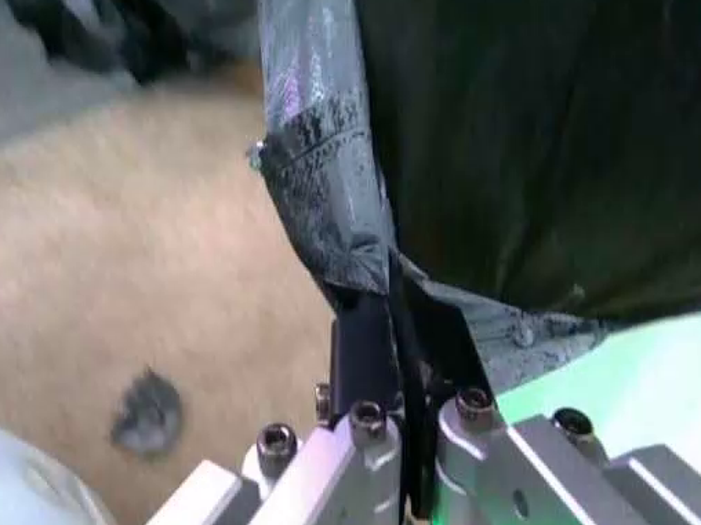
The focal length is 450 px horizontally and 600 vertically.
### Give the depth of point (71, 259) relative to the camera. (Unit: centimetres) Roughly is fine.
50 centimetres.

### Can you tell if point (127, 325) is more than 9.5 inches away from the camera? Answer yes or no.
Yes

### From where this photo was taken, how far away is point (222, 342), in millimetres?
Maybe 479 millimetres.

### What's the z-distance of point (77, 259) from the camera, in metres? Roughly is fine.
About 0.51 metres from the camera.

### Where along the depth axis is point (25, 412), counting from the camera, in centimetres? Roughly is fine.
41 centimetres or so.

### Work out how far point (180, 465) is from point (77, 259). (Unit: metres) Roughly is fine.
Best guess: 0.23 metres.

